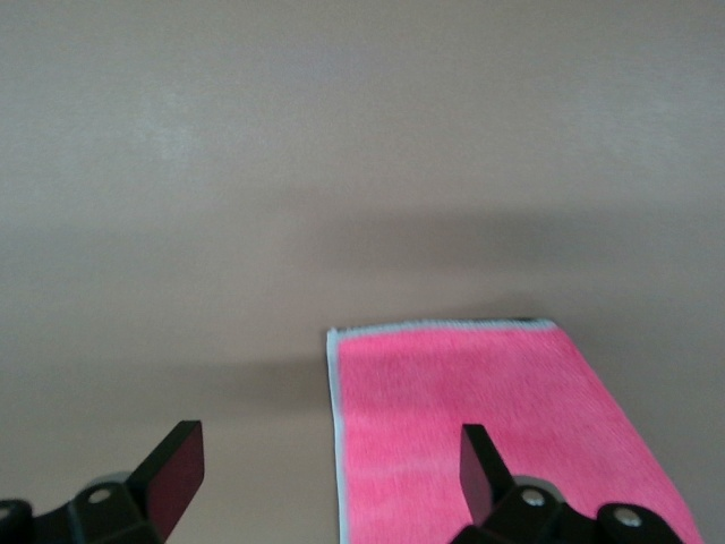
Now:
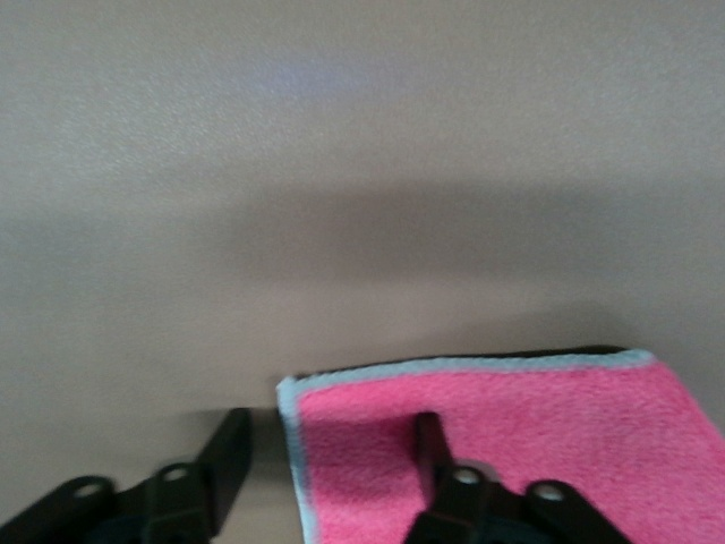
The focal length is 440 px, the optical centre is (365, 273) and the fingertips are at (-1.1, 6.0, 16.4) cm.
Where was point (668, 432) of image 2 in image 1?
[563, 371]
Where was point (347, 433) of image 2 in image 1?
[368, 368]
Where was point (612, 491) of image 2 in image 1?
[531, 412]
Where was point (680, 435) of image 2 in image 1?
[569, 373]
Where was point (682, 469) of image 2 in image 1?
[572, 396]
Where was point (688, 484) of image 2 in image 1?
[575, 405]
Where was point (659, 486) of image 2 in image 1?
[559, 408]
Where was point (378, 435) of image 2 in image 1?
[387, 370]
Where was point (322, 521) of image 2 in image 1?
[347, 427]
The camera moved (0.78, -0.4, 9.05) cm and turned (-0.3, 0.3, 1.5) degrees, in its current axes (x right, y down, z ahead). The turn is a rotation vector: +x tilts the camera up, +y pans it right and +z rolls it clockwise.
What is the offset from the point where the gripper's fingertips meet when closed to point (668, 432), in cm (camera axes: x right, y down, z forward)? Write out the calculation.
Same point in image 1: (563, 371)
Lens distortion: small
Corrected for the turn = (563, 371) rotated by (0.3, -0.3, -1.5) degrees = (562, 363)
Parallax in x = 562 − 668 = -106 px
Pixels from centre = 562 − 365 = 197 px
Depth = (focal length × move right − pixels from centre × move ahead) / parallax = (440 × 0.78 − 197 × 9.05) / (-106) = (343.2 − 1782.85) / (-106) = -1439.65 / (-106) = 13.6 cm
Right of the camera ≈ 9.5 cm
Down from the camera ≈ 5.0 cm
From the fingertips = (right, down, depth) − fingertips = (9.5, 5.0, 13.6) − (-1.1, 6.0, 16.4) = (10.6, -1.0, -2.8) cm
Would the fingertips close on that exact spot? no
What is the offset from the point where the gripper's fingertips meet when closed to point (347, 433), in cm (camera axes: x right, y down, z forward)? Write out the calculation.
Same point in image 1: (368, 368)
Lens distortion: small
Corrected for the turn = (368, 368) rotated by (0.3, -0.3, -1.5) degrees = (368, 366)
Parallax in y = 366 − 433 = -67 px
Pixels from centre = 366 − 273 = 93 px
Depth = (focal length × move down − pixels from centre × move ahead) / parallax = (440 × (-0.4) − 93 × 9.05) / (-67) = (-176 − 841.65) / (-67) = -1017.65 / (-67) = 15.2 cm
Right of the camera = (x − centre x) × depth / focal length = (347 − 365) × 15.2 / 440 = -0.6 cm
Down from the camera = (y − centre y) × depth / focal length = (433 − 273) × 15.2 / 440 = 5.5 cm
From the fingertips = (right, down, depth) − fingertips = (-0.6, 5.5, 15.2) − (-1.1, 6.0, 16.4) = (0.5, -0.5, -1.2) cm
Would the fingertips close on that exact spot? yes
